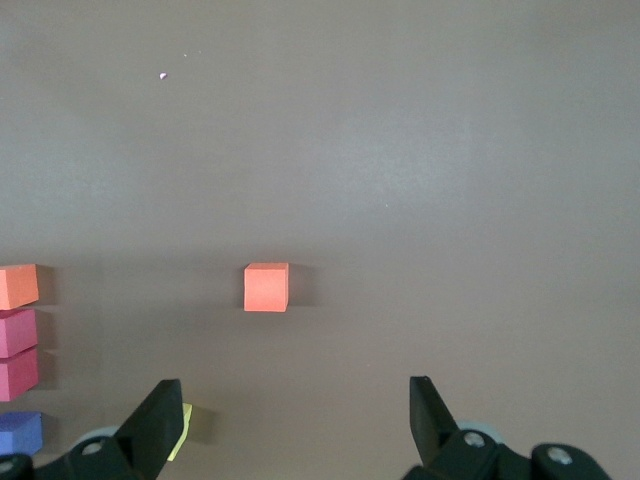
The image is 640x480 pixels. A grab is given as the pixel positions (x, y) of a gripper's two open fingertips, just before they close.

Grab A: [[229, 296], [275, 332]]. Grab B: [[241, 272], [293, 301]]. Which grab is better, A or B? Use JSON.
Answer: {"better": "B", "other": "slips"}

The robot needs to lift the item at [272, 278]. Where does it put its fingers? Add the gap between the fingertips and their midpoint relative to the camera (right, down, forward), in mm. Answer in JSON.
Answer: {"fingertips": [[242, 285], [294, 286]], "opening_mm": 79, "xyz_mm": [-81, 67, 585]}

